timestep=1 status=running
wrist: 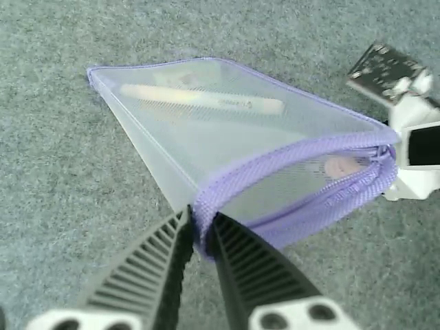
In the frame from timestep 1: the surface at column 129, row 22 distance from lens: 0.30m
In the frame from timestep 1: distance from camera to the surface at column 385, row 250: 0.33m
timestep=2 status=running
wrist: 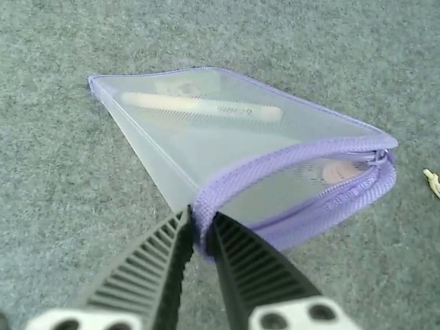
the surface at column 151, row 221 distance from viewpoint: 0.28m
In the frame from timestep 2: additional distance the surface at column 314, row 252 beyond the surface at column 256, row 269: 0.22m
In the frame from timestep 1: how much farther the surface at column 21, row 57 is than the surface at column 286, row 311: 0.20m
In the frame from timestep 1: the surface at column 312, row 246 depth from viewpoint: 0.31m
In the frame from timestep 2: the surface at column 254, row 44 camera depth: 0.33m
